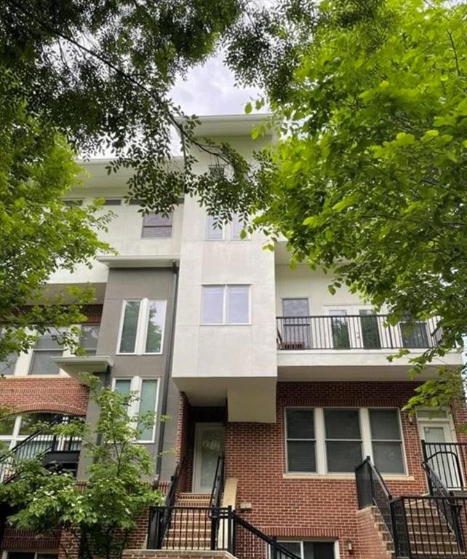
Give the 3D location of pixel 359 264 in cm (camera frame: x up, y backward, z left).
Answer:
(20, -623, -167)

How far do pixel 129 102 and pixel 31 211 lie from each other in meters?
4.34

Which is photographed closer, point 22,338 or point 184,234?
point 22,338

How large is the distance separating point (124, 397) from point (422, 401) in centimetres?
538

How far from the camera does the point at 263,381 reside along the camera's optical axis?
34.1 ft

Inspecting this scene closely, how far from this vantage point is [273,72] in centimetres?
456

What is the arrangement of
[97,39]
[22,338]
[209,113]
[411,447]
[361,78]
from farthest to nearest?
1. [209,113]
2. [411,447]
3. [22,338]
4. [361,78]
5. [97,39]

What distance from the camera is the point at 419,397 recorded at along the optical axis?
22.1 feet

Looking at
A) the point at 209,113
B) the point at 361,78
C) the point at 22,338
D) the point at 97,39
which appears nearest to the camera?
the point at 97,39

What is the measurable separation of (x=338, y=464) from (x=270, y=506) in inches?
72.3

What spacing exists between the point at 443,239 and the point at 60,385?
441 inches

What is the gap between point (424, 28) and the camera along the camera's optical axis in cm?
534

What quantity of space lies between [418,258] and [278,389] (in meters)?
7.33

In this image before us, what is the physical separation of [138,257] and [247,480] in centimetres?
630

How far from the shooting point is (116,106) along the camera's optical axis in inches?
159

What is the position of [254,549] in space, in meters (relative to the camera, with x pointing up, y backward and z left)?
(-5.41, -9.45, -0.43)

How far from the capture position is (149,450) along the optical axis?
1062 centimetres

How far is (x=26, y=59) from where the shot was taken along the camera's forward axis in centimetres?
366

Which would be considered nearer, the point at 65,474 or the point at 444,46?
the point at 444,46

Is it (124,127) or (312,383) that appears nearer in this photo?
(124,127)

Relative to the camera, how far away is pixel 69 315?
8094 millimetres

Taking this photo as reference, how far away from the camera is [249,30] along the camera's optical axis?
14.4 ft

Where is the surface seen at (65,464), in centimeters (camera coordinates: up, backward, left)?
(-425, -1080, 385)
